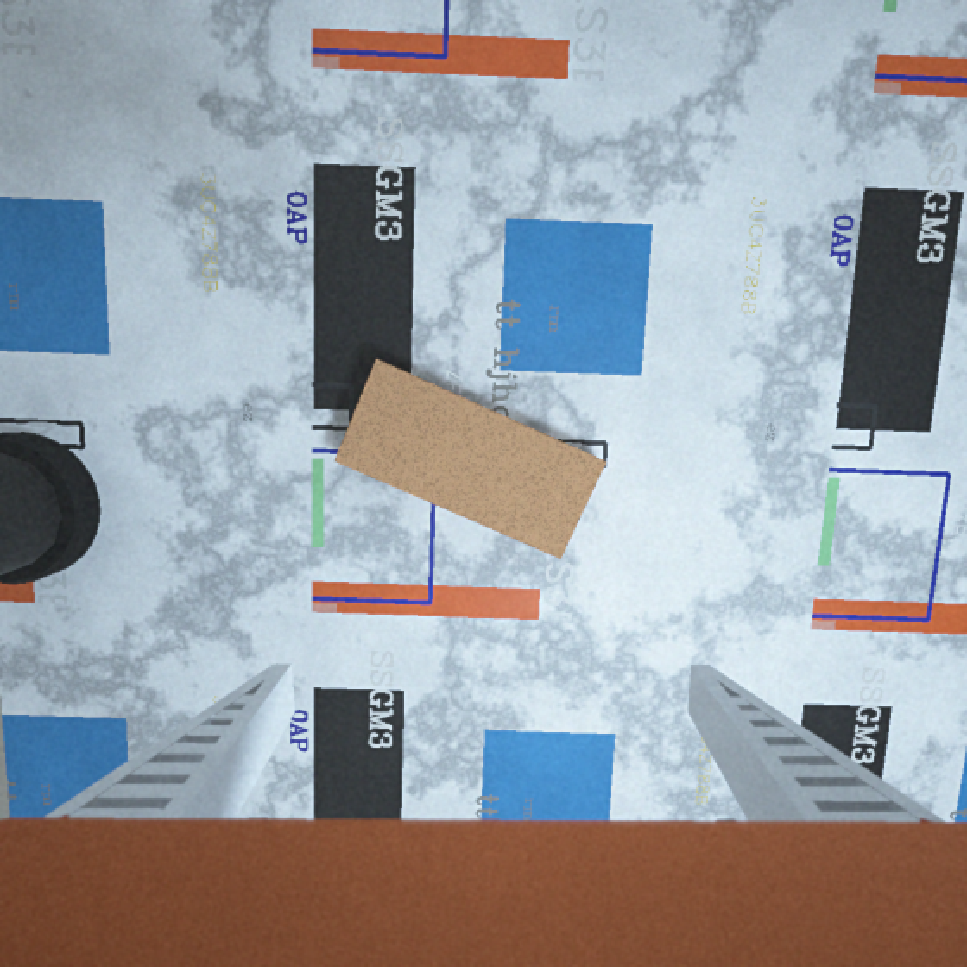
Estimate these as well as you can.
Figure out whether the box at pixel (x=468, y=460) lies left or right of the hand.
left
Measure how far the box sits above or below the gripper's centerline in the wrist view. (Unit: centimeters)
0.4 up
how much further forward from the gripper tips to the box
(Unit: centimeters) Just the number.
24.5
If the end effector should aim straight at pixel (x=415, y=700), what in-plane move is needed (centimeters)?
4.8 to the left, 15.5 down
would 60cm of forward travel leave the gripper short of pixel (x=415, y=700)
no
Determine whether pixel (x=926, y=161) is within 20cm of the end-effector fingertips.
no
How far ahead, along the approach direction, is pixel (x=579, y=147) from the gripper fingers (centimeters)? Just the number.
28.1
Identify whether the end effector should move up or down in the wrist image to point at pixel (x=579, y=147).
up
